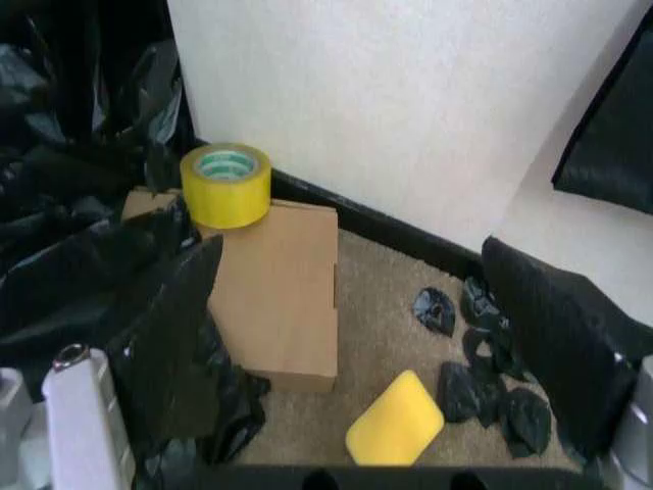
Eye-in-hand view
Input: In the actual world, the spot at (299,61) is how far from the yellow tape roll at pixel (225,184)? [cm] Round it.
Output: Approximately 14 cm.
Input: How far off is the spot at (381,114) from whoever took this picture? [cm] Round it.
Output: Approximately 40 cm.
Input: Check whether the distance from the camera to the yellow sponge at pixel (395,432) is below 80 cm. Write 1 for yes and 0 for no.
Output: 1
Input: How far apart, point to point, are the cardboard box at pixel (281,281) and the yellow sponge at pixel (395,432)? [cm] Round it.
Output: Approximately 20 cm.
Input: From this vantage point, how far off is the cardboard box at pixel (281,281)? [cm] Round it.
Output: Approximately 43 cm.
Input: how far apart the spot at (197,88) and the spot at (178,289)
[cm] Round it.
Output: Approximately 43 cm.
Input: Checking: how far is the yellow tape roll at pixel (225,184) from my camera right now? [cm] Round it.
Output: Approximately 41 cm.
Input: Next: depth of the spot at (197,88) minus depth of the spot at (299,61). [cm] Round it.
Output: Approximately 7 cm.
